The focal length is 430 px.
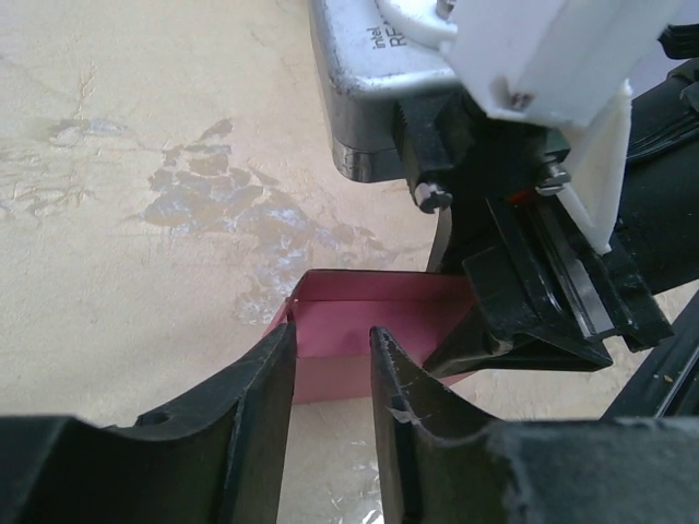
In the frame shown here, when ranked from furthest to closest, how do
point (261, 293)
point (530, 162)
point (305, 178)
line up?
point (305, 178) > point (261, 293) > point (530, 162)

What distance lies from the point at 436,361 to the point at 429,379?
0.309 ft

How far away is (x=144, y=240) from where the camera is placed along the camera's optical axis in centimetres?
24.8

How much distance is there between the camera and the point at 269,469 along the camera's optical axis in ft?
0.35

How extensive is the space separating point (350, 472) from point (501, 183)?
0.20 meters

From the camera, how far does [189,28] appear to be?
1.221 ft

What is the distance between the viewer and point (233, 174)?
302 mm

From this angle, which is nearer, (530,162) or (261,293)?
(530,162)

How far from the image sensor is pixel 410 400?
8.5 centimetres

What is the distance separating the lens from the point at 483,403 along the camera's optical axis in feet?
0.92

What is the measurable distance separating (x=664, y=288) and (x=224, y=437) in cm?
12.2

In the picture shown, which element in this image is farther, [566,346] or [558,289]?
[566,346]

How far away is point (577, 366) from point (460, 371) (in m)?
0.05

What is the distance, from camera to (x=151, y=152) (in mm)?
284

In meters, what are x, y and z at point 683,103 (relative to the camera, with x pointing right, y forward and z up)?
(0.083, 0.107, 0.041)

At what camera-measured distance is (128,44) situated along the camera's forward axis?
33.2 cm

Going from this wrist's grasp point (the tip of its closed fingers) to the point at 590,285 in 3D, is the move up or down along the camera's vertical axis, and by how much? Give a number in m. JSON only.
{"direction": "up", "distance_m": 0.020}

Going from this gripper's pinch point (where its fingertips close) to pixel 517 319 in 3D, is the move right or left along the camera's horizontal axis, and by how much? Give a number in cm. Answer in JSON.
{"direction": "right", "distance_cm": 4.6}

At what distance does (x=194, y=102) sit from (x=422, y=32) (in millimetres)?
305

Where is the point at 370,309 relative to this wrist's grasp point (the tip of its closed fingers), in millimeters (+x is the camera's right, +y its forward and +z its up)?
(14, 37, 5)

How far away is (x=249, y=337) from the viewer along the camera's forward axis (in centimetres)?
24.1

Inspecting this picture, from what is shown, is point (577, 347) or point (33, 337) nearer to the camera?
point (577, 347)

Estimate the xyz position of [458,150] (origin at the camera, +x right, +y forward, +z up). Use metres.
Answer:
(0.014, 0.060, 0.016)

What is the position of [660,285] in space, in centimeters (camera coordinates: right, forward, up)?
(8.4, 11.7, -0.6)

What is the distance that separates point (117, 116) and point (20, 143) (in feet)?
0.20

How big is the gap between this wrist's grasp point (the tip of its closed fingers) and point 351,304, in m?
0.04

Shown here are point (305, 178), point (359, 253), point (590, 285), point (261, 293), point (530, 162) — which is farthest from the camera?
point (305, 178)
